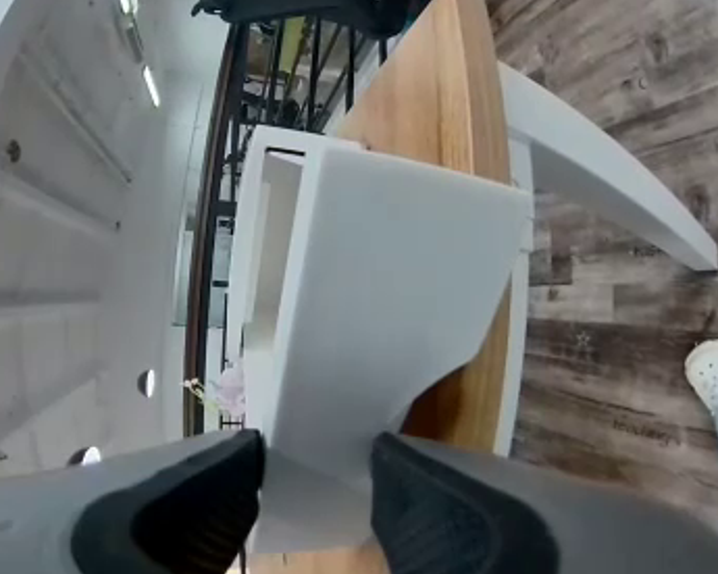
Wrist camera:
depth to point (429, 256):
0.09 m
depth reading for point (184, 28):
3.68 m
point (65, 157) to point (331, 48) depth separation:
1.11 m
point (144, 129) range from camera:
4.61 m
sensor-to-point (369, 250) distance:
0.08 m
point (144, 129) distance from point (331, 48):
4.89 m
